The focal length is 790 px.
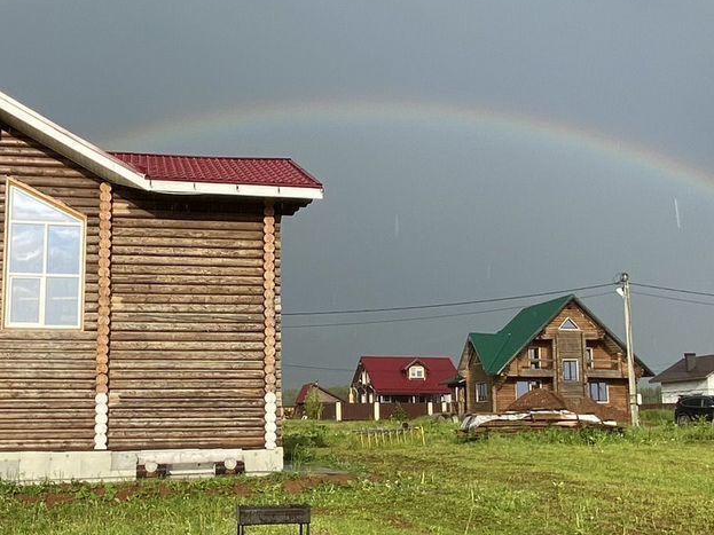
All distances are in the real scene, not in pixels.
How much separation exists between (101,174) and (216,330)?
428 centimetres

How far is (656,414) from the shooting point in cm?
5766

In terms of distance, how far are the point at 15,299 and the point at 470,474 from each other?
37.3 feet

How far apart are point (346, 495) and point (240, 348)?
4515 mm

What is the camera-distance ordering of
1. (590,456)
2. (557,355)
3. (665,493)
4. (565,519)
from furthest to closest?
1. (557,355)
2. (590,456)
3. (665,493)
4. (565,519)

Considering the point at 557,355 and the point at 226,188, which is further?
the point at 557,355

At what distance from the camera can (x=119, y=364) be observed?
55.1 ft

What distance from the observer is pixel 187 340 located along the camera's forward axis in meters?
17.3

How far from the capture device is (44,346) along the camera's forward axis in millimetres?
16428

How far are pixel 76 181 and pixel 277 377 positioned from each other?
248 inches

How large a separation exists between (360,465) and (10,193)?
10.9 metres

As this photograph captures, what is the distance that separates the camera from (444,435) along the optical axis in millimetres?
37536

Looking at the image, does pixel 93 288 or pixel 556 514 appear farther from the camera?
pixel 93 288

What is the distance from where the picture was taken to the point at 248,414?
57.8ft

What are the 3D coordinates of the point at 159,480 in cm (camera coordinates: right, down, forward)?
(-411, 444, 1608)

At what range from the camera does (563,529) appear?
11.3 metres

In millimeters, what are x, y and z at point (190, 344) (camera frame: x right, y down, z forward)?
(-3712, 1713, 17317)

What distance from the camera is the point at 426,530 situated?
1086cm

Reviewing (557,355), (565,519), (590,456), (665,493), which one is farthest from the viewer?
(557,355)

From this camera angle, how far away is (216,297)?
17.6 meters

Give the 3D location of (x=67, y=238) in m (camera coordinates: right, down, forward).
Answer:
(-6.41, -0.63, 16.96)

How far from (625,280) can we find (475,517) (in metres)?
37.7
